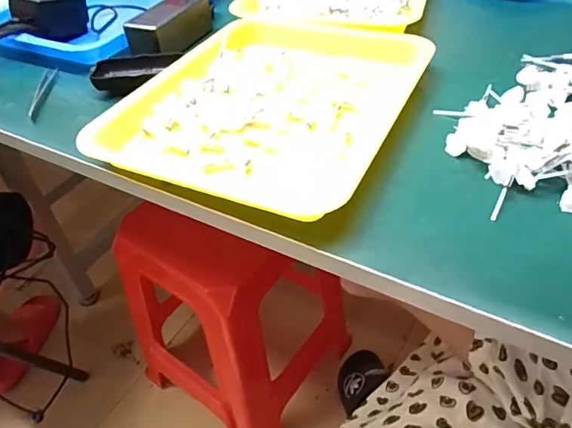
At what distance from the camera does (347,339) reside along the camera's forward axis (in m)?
1.088

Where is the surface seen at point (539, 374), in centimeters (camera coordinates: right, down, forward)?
(22.9, 14.5, 41.6)

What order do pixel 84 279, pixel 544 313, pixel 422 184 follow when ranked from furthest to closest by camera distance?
pixel 84 279 → pixel 422 184 → pixel 544 313

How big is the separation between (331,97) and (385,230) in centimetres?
19.8

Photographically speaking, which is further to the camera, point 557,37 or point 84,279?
point 84,279

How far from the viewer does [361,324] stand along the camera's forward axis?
1.102m

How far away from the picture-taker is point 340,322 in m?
1.001

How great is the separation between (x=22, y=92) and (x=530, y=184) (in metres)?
0.624

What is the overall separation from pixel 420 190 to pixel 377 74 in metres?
0.187

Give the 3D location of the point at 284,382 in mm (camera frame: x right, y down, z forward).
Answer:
(-2, 321, 878)

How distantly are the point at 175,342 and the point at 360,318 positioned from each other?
0.464m

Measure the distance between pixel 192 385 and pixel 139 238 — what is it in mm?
338

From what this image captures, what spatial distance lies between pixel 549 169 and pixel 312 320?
62.2 centimetres

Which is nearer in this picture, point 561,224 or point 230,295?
point 561,224

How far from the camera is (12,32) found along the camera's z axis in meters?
0.598

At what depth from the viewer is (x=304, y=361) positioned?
0.917 m

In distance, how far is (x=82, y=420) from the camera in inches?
39.98

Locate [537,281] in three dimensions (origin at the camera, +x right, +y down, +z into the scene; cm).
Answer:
(17.0, 4.6, 31.2)

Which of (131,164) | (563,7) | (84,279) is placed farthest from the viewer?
(84,279)

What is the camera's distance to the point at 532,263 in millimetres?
324

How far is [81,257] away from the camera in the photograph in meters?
1.203

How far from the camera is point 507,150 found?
0.379 m

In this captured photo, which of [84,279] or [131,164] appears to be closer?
[131,164]
